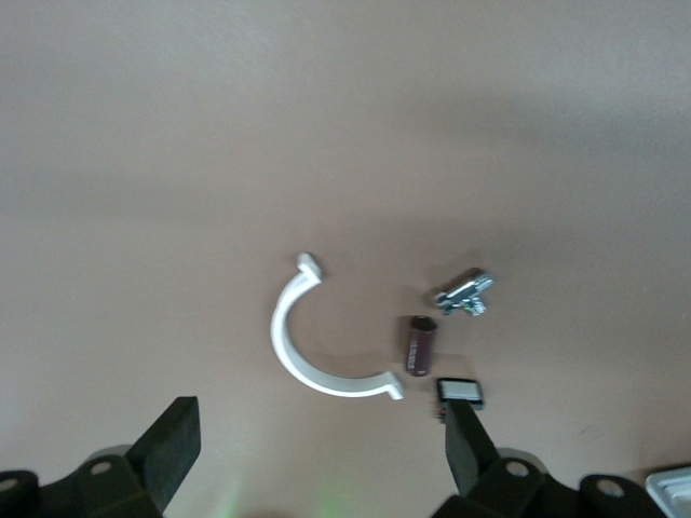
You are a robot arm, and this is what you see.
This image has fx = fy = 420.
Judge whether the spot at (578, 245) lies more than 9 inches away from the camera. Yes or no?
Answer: yes
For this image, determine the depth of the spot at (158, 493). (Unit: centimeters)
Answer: The camera is 12.8 centimeters from the spot at (158, 493).
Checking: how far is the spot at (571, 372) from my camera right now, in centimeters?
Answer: 47.7 centimeters.
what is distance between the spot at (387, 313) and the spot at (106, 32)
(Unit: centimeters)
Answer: 36.4 centimeters or so.
